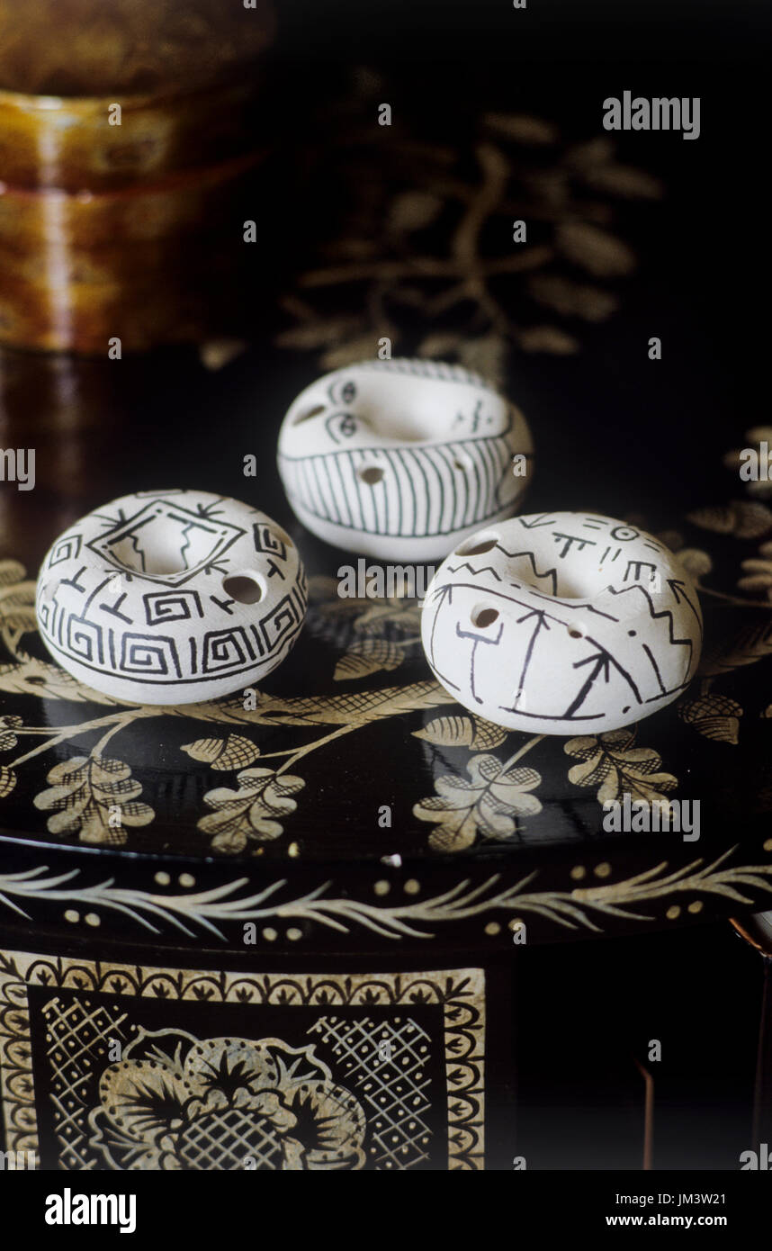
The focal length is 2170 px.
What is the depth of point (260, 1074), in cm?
53.4
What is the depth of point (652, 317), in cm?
68.4
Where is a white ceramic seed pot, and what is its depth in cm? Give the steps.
Position in the image: (562, 623)
Edges: (422, 618), (700, 628)
Apparent size = sqrt((700 - 422)^2 + (628 - 618)^2) = 278 px
Real size ≈ 6.5 cm
Distance = focal length * real size / apparent size = 2170 * 6.5 / 278 = 50.7 cm
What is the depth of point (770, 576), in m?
0.576
